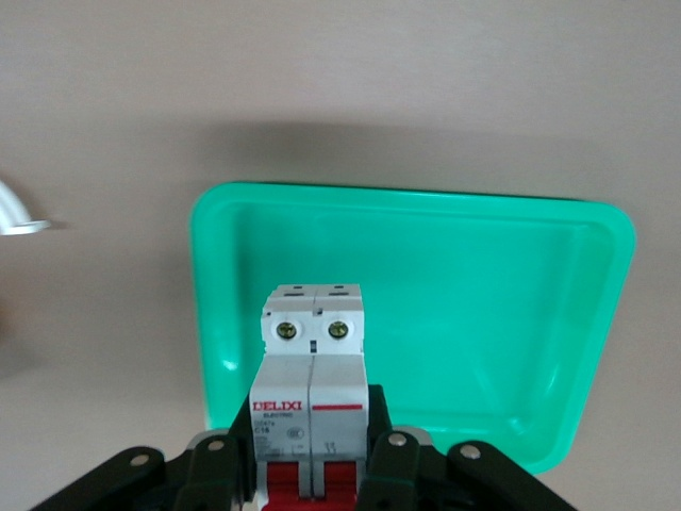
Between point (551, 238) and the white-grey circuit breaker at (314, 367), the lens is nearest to the white-grey circuit breaker at (314, 367).
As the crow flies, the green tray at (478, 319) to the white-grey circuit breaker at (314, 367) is 10.0 inches.
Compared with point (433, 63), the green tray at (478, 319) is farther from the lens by 2.8 inches.
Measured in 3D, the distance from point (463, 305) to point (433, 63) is 7.7 inches.
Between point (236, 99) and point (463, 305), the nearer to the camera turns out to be point (236, 99).
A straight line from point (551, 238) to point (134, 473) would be 12.8 inches long.
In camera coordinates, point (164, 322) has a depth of 14.7 inches.
